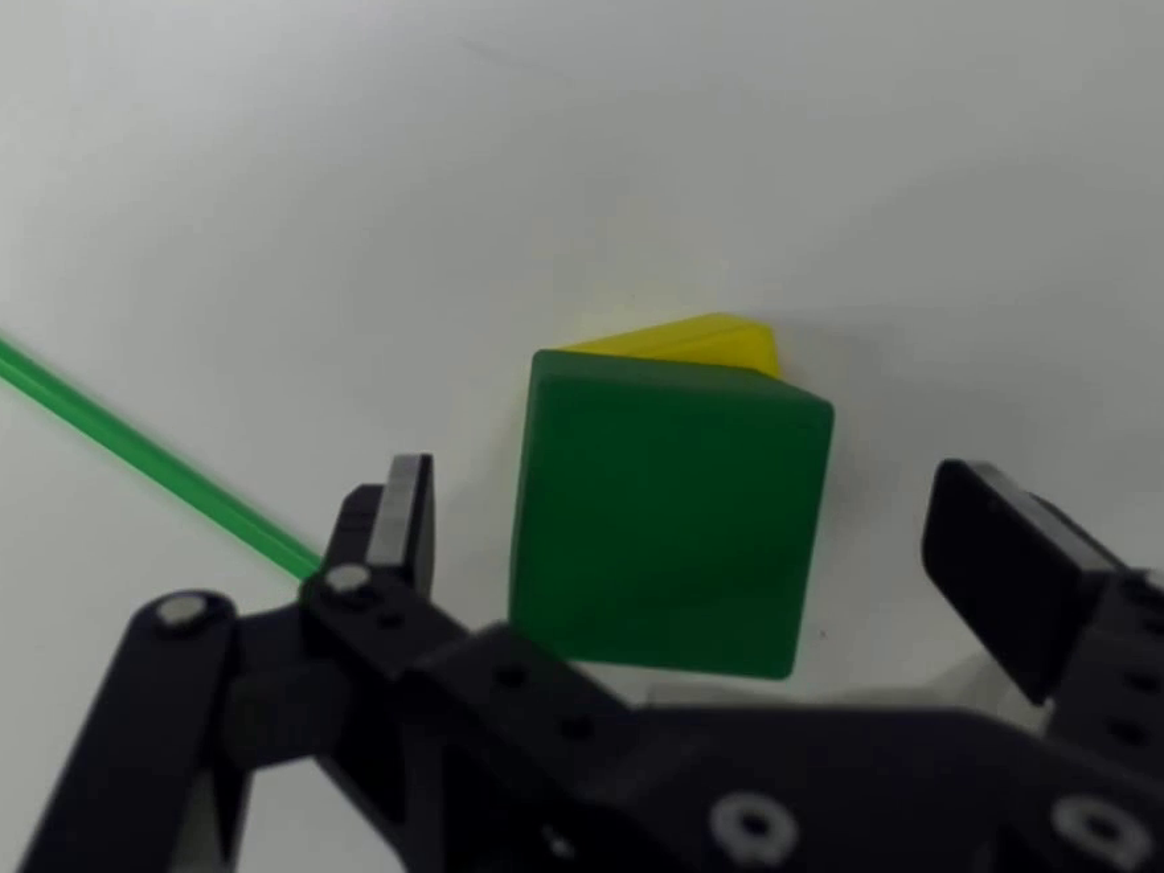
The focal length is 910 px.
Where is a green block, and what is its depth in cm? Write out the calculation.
Location: (668, 516)
Edge pixels: (517, 498), (813, 530)
Apparent size = √((813 - 517)² + (530 - 498)²) = 298 px
True size ≈ 5.9 cm
Depth = focal length · true size / apparent size = 910 · 5.9 / 298 = 18.0 cm
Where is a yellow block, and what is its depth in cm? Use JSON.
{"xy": [689, 343], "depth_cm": 21.5}
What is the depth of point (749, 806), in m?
0.071
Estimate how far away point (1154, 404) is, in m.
0.248
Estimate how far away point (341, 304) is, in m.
0.249
